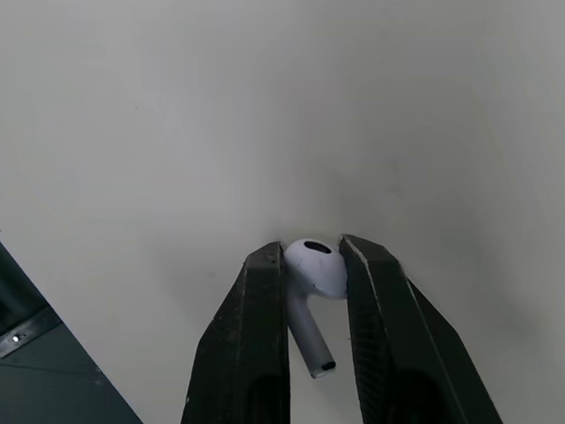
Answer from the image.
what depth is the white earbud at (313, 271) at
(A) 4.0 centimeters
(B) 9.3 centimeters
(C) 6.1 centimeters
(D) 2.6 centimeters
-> (B)
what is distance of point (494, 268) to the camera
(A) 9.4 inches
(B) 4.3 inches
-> (B)
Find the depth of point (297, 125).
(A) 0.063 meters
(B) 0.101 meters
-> (B)
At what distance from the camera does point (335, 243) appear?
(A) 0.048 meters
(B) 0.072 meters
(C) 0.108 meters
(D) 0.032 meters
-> (C)
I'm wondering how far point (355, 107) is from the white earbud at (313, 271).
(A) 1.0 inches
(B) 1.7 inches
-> (B)
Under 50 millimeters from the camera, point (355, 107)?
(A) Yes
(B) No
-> (B)
